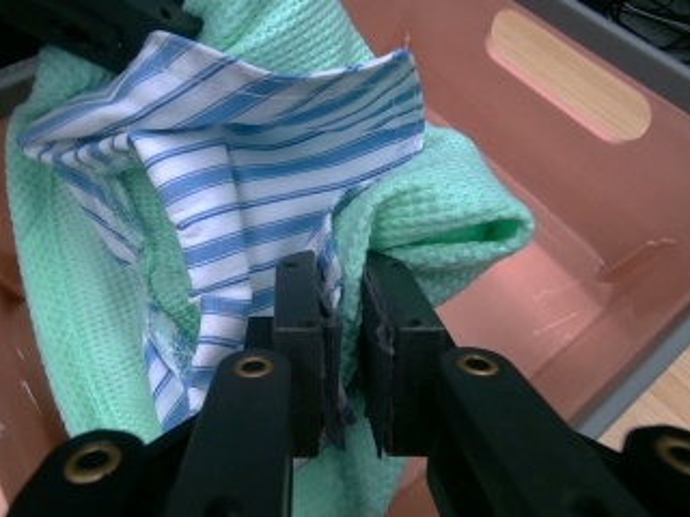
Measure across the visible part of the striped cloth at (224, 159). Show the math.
Physical size ~ 6.2 cm
Opposite edges: (142, 50), (335, 306)
Size in the image = sqrt((335 - 142)**2 + (306 - 50)**2) = 321 px
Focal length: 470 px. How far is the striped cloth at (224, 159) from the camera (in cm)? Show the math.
Distance from the camera = focal length * physical size / size in the image = 470 * 6.2 / 321 = 9.1 cm
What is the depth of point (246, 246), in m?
0.097
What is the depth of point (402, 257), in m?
0.093
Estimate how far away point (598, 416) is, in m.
0.108
